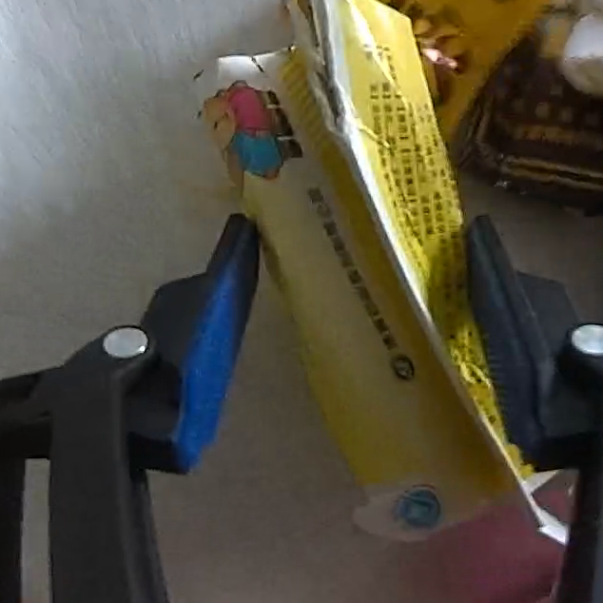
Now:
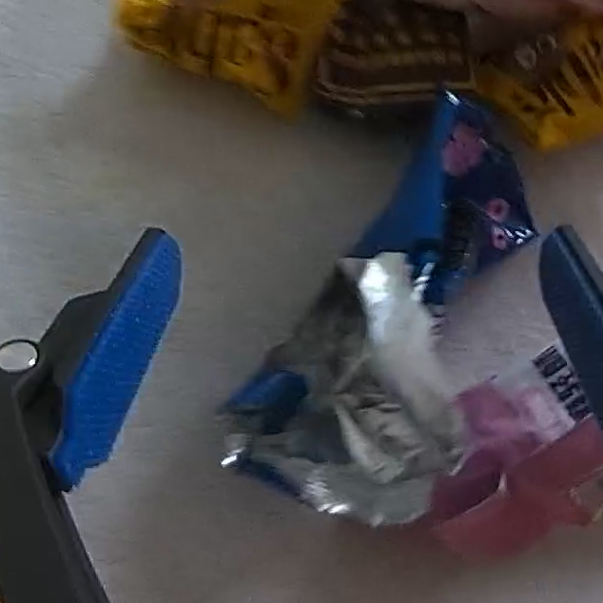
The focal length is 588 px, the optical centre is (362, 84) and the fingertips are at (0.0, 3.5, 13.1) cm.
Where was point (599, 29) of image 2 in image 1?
out of view
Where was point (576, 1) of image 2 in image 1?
out of view
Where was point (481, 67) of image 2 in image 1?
out of view
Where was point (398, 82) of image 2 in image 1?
[549, 160]
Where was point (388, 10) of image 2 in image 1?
[554, 82]
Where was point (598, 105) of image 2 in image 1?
out of view
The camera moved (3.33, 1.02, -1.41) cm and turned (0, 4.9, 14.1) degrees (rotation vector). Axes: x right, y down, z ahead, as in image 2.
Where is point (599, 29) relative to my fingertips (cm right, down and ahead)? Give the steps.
In image 1: out of view, so can't triangulate
Estimated depth ≈ 19.4 cm
Right of the camera ≈ 8.3 cm
Down from the camera ≈ -1.9 cm
From the fingertips = (right, down, depth) - fingertips = (8.3, -1.9, 19.4) - (0.0, 3.5, 13.1) = (8.3, -5.4, 6.3) cm
Is that point where the fingertips would close? no
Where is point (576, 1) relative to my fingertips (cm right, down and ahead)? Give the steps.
In image 1: out of view, so can't triangulate
Estimated depth ≈ 18.2 cm
Right of the camera ≈ 7.0 cm
Down from the camera ≈ -2.7 cm
From the fingertips = (right, down, depth) - fingertips = (7.0, -2.7, 18.2) - (0.0, 3.5, 13.1) = (7.0, -6.2, 5.1) cm
Is that point where the fingertips would close? no
